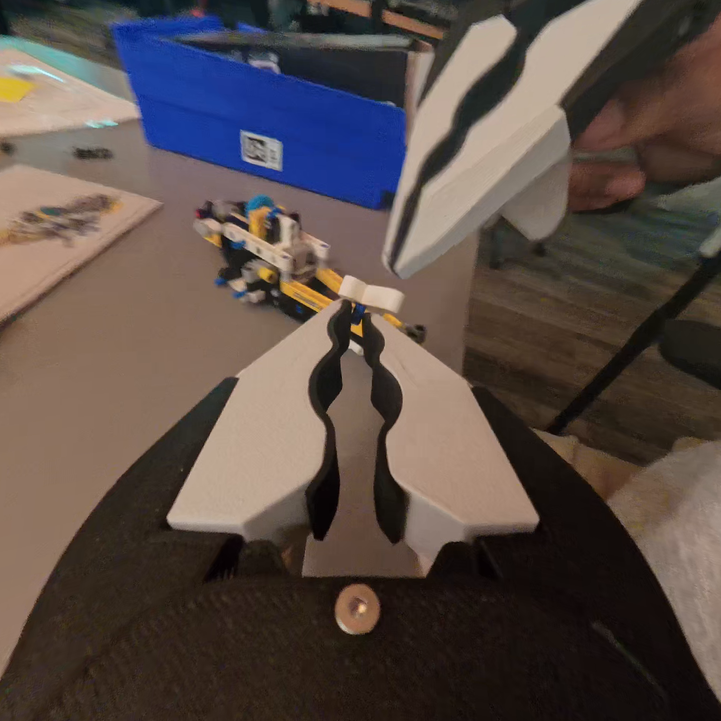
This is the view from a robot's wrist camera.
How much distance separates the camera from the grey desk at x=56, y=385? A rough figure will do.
20 centimeters.
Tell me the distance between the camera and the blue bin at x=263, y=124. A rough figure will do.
37 centimeters.
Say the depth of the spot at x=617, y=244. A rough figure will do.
240 centimeters.
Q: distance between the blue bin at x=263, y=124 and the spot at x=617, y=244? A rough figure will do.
272 centimeters.
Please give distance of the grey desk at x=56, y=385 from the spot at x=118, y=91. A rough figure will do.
51 centimeters.
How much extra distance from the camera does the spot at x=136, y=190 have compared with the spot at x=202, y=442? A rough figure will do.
26 centimeters.
